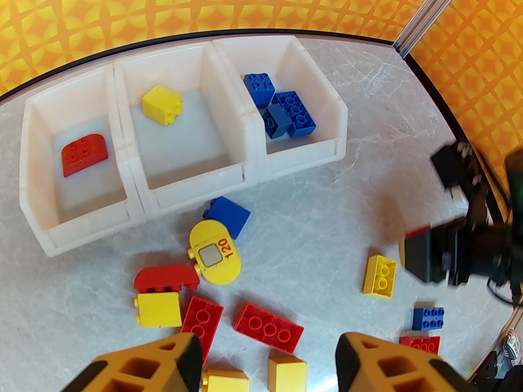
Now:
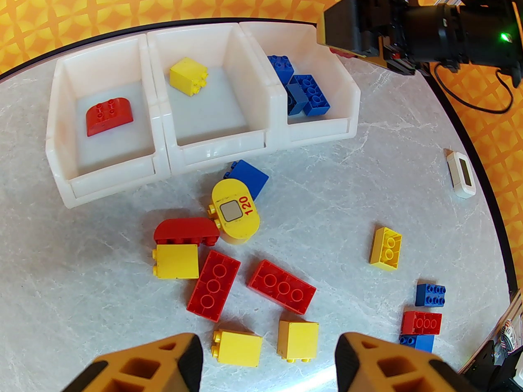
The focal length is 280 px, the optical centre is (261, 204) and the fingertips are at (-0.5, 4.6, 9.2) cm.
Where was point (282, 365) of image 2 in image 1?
out of view
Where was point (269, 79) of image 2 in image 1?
[244, 106]
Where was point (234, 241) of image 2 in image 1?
[216, 285]
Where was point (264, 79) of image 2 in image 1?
[239, 107]
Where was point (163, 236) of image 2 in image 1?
[143, 285]
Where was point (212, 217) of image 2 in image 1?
[191, 261]
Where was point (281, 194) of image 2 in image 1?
[265, 229]
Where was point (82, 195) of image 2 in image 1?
[61, 244]
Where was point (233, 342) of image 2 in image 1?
[221, 384]
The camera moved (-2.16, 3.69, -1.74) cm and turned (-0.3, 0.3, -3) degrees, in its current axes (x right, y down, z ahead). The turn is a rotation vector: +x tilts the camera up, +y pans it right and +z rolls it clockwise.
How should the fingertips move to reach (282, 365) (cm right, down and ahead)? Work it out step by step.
In image 1: out of view, so can't triangulate
Depth ≈ 26.0 cm
Right of the camera ≈ 2.2 cm
Down from the camera ≈ 17.3 cm
Offset = (right, down, depth) − fingertips = (2.2, 17.3, 26.0) − (-0.5, 4.6, 9.2) = (2.7, 12.7, 16.8) cm
Between the fingers? no
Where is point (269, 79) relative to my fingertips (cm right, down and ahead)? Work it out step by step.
In image 1: (244, 106)
Lens distortion: too large to triangulate
Depth ≈ 27.9 cm
Right of the camera ≈ 0.8 cm
Down from the camera ≈ -13.6 cm
Offset = (right, down, depth) − fingertips = (0.8, -13.6, 27.9) − (-0.5, 4.6, 9.2) = (1.3, -18.2, 18.7) cm
Between the fingers? no
